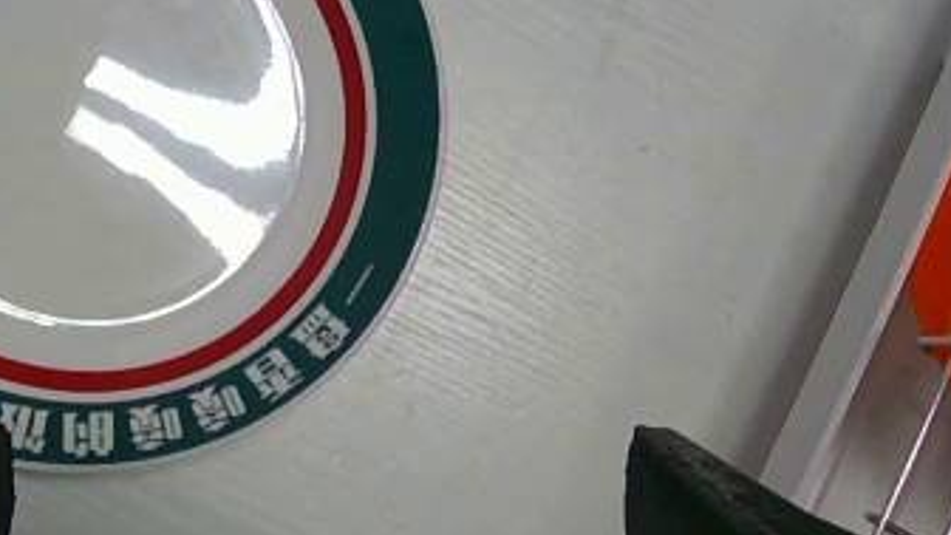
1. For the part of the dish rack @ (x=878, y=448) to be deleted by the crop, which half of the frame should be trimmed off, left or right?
right
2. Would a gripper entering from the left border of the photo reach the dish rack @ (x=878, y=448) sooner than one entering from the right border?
no
